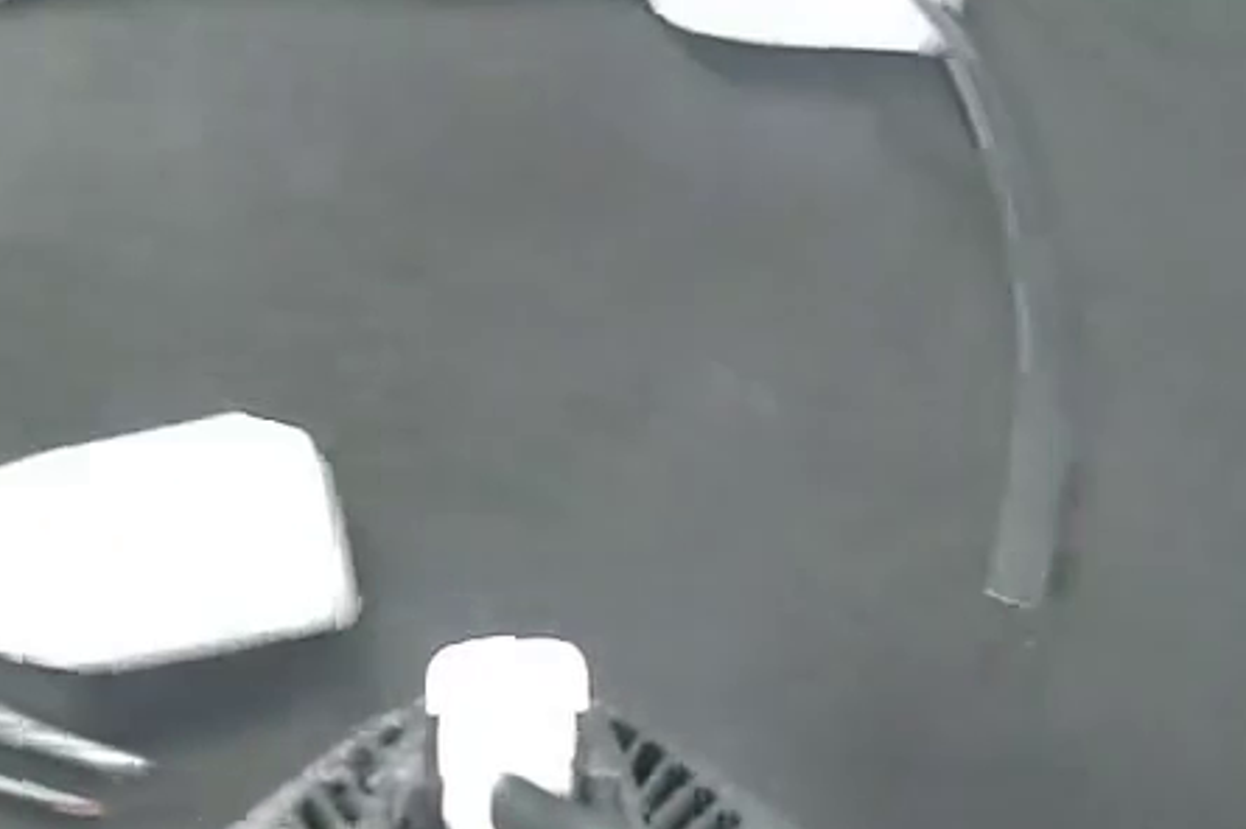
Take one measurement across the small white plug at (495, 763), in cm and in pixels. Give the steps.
Actual size ≈ 1.4 cm
Opposite edges: (438, 763), (575, 763)
Apparent size = 575 − 438 = 137 px
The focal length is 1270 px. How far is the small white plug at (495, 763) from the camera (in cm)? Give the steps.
Depth = focal length × actual size / apparent size = 1270 × 1.4 / 137 = 13.0 cm
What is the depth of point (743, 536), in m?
0.211
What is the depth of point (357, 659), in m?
0.205
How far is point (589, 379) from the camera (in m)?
0.217
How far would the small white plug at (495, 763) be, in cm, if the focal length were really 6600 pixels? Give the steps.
Depth = focal length × actual size / apparent size = 6600 × 1.4 / 137 = 67.4 cm
